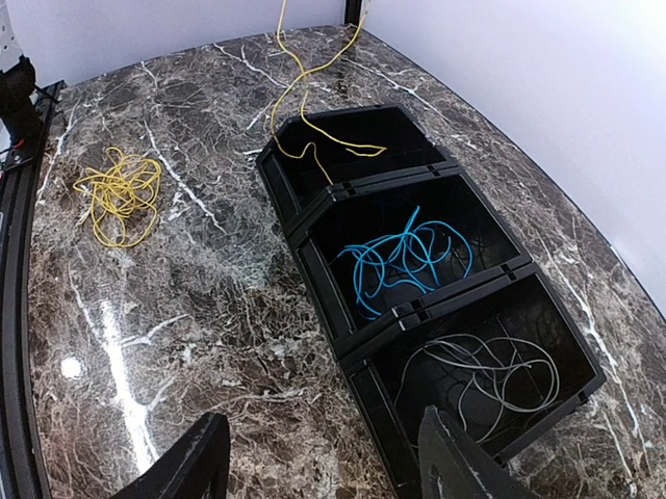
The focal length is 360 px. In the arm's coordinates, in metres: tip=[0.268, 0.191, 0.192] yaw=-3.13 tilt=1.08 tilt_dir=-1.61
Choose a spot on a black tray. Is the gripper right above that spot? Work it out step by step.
Black tray: at (357, 213)
Where the gripper would land: (303, 459)
Gap right in the image: about 0.041 m
Gap up in the image: about 0.199 m
Image right, in the arm's axes = (cos(yaw), sin(yaw)) = (cos(-3.13), sin(-3.13)) = (-1.000, -0.012)
Image up, in the arm's axes = (-sin(yaw), cos(yaw)) = (0.012, -1.000)
Move = gap right * image right + gap up * image up = 0.041 * (-1.000, -0.012) + 0.199 * (0.012, -1.000) = (-0.039, -0.199) m
Goal = tip + move = (0.268, 0.191) + (-0.039, -0.199) = (0.229, -0.008) m
Distance to move = sqrt((-0.039)^2 + (-0.199)^2) = 0.203 m
Lined up (within 0.02 m)? 0.203 >= 0.02, so no
